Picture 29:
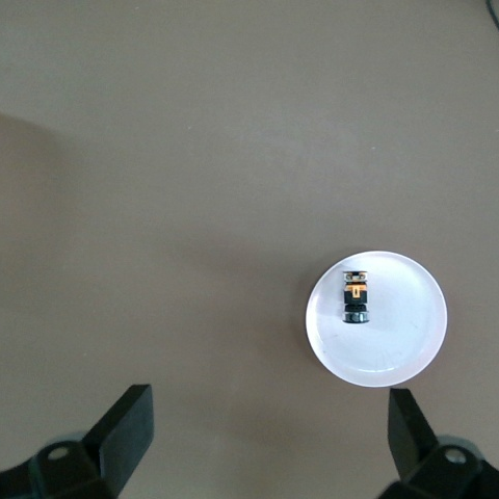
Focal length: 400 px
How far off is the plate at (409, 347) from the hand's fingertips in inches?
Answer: 16.6 inches
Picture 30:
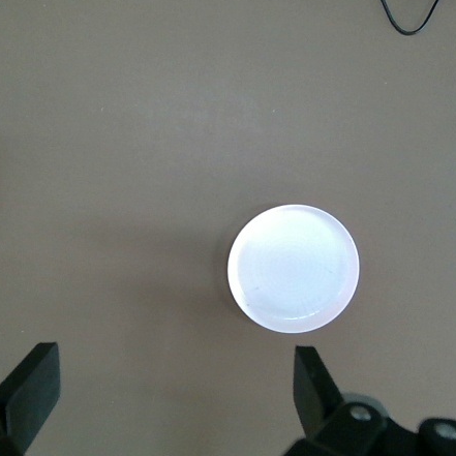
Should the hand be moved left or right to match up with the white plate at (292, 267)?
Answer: Right
